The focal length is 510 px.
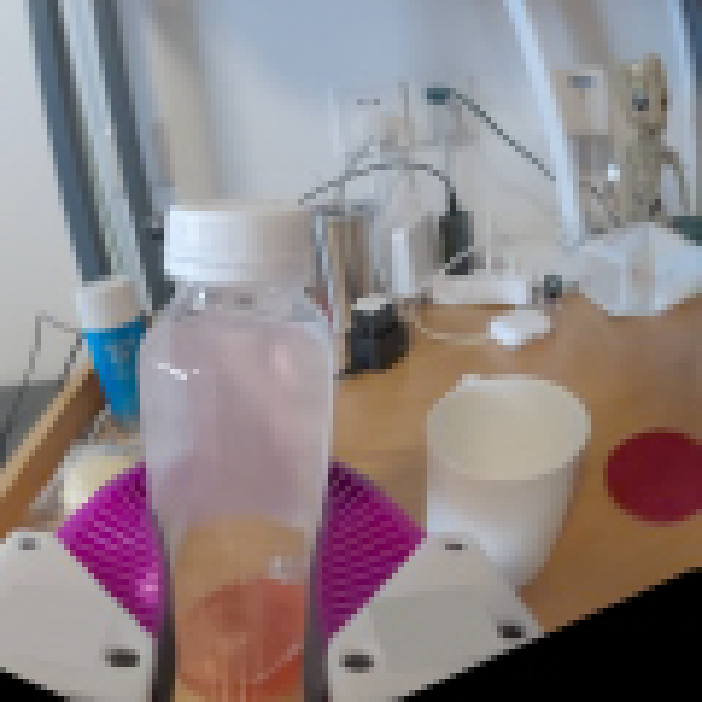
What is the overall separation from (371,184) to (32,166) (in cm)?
43.3

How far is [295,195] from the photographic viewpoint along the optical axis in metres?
0.583

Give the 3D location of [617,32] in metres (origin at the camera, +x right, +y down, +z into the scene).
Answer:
(0.404, -0.400, 0.533)

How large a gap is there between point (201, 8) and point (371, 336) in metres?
0.416

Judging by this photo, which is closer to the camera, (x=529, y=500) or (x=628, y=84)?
(x=529, y=500)

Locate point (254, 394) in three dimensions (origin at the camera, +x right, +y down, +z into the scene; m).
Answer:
(-0.019, 0.009, 0.104)

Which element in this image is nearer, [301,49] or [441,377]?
[441,377]

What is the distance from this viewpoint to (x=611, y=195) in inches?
21.47

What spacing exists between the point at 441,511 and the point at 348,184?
1.430 feet

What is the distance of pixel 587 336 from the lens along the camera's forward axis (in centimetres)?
44.3

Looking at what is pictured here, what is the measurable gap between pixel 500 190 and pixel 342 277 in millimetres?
267

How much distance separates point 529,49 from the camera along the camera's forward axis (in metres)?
0.475

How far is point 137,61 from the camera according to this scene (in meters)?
0.489

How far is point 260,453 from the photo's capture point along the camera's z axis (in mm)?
109

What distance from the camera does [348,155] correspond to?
56.1cm

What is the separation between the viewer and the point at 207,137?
540 millimetres

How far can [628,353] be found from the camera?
15.85 inches

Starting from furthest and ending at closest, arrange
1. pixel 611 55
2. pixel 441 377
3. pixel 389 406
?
1. pixel 611 55
2. pixel 441 377
3. pixel 389 406

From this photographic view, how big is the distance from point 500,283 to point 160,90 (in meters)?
0.441

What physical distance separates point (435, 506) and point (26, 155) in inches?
24.52

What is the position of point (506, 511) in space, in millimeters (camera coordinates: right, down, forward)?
(66, 67, 197)

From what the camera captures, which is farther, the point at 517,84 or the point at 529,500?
the point at 517,84

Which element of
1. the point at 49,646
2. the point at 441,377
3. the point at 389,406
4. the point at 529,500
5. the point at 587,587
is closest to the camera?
the point at 49,646
